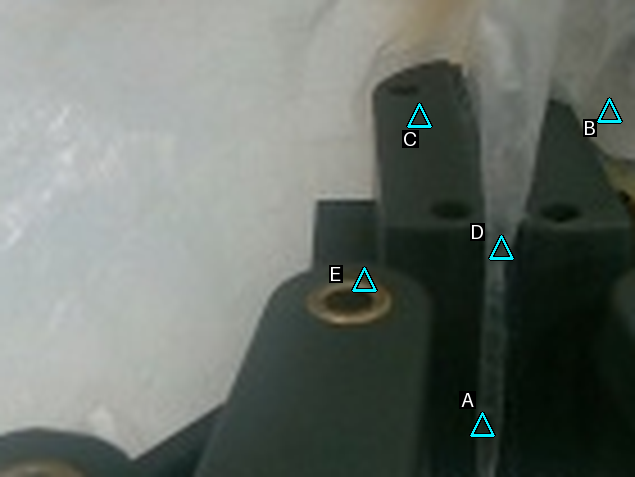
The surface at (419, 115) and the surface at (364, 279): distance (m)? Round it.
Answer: 0.04
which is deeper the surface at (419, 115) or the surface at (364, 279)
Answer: surface at (419, 115)
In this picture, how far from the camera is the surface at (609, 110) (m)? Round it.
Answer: 0.14
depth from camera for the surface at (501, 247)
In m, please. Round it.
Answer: 0.09
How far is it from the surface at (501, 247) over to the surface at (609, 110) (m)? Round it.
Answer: 0.06
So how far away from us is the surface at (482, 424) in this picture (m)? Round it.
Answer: 0.09
